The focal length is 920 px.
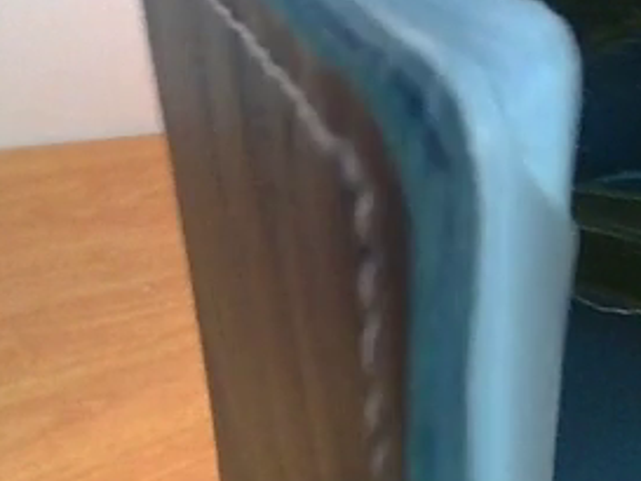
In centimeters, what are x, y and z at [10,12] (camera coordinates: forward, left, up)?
(58.5, 19.1, 14.1)

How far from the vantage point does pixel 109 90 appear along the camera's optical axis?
67.8 centimetres

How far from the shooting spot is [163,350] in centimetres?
54.5

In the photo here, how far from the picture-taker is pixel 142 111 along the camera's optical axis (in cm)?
71.2

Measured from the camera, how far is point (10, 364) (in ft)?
1.630

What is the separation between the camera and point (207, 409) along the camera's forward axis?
52.0 cm

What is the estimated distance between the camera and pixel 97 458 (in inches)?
18.45

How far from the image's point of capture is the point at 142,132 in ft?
2.383

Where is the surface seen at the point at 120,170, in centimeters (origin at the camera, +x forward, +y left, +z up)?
(67.7, 14.3, 5.1)

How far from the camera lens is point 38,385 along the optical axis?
49.1cm

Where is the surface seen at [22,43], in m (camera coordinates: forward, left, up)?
(0.606, 0.190, 0.127)

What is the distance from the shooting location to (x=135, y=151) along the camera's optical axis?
70.2cm
